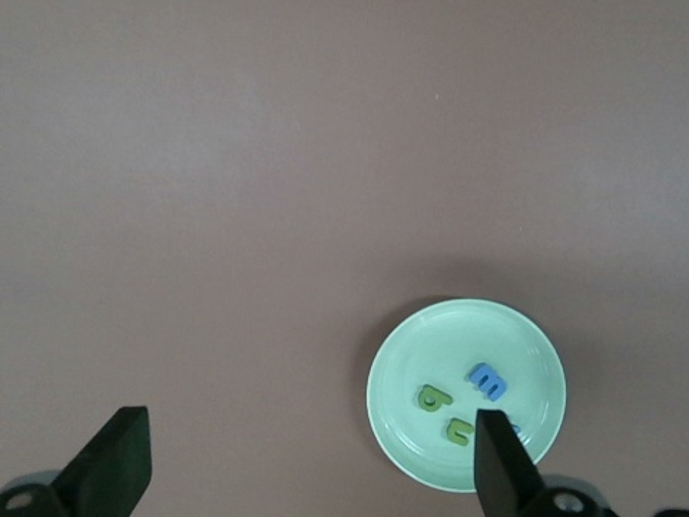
Question: From the camera, how far is the spot at pixel (78, 121)? Round it.
Answer: Somewhere near 56 cm.

Question: How far into the scene is the spot at pixel (427, 438), counting from the camera? Round it.
Answer: Its depth is about 59 cm.

Question: I'd like to know the distance between the green plate near (407, 367) and the spot at pixel (338, 151). Round it.
Answer: ~24 cm

